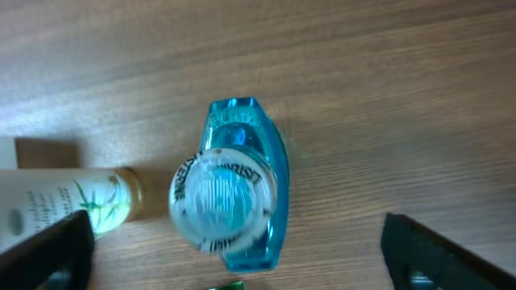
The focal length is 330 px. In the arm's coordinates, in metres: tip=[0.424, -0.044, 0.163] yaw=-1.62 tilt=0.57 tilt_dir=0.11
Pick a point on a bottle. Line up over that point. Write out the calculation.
Bottle: pixel (230, 185)
Where the gripper would land: (245, 227)
Error right in the picture ≈ -0.004 m
Error up in the picture ≈ 0.012 m
Picture right, in the arm's axes = (cos(yaw), sin(yaw)) = (cos(-1.62), sin(-1.62)) = (-0.049, -0.999)
Picture up, in the arm's axes = (-sin(yaw), cos(yaw)) = (0.999, -0.049)
Move = error right × picture right + error up × picture up = -0.004 × (-0.049, -0.999) + 0.012 × (0.999, -0.049) = (0.012, 0.003) m
Goal = tip + move = (0.424, -0.044) + (0.012, 0.003) = (0.436, -0.041) m
Distance to move = √(0.012² + 0.003²) = 0.012 m
Lined up to begin with (within 0.02 m)? 0.012 < 0.02, so yes
